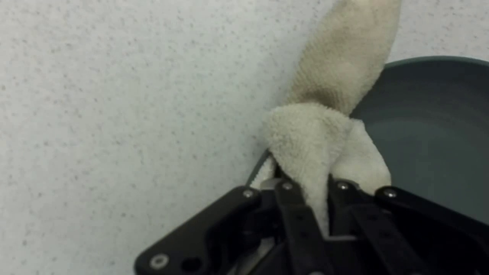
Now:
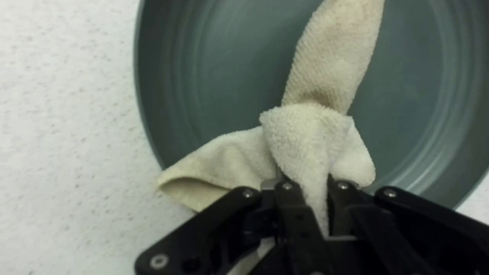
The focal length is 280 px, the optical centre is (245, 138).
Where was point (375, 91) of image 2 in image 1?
hidden
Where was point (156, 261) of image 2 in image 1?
on the gripper
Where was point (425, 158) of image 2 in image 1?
hidden
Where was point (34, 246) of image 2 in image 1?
out of view
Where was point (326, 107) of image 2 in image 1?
moved
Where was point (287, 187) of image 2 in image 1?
on the gripper
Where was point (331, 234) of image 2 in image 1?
on the gripper
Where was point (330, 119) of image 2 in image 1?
moved
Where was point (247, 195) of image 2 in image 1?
on the gripper
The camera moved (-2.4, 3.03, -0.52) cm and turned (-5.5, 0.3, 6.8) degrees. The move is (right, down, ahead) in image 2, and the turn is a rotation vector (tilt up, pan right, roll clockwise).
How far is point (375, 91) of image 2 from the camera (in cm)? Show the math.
Match in image 1: hidden, so can't triangulate
Depth ≈ 19.9 cm
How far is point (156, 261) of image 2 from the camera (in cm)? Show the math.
Match in image 1: it moves with the camera, so can't triangulate
Depth ≈ 8.4 cm
